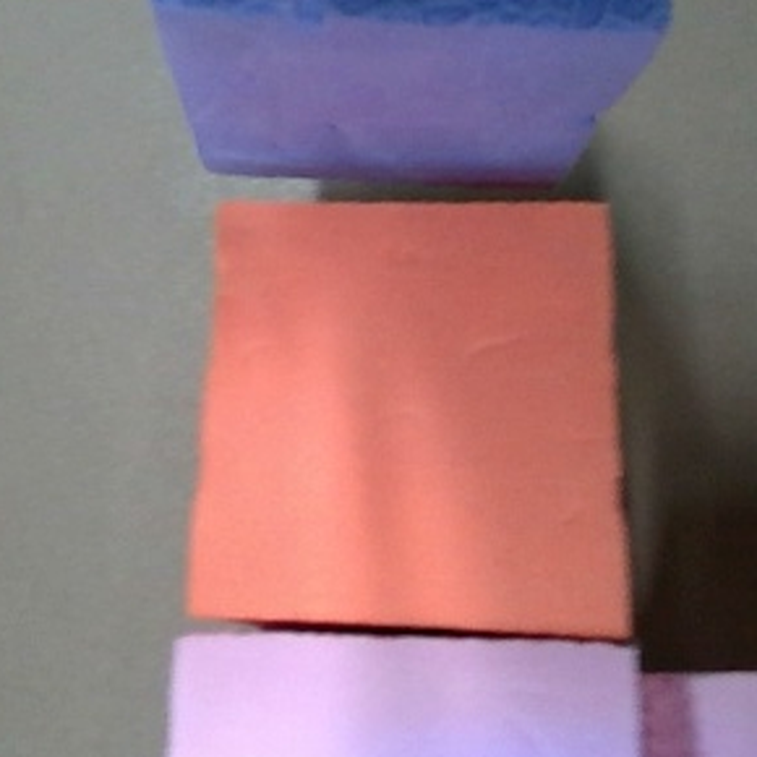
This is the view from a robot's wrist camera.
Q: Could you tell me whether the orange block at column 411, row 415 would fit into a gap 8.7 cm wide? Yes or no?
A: Yes
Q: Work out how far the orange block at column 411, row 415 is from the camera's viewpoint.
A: ~14.2 cm
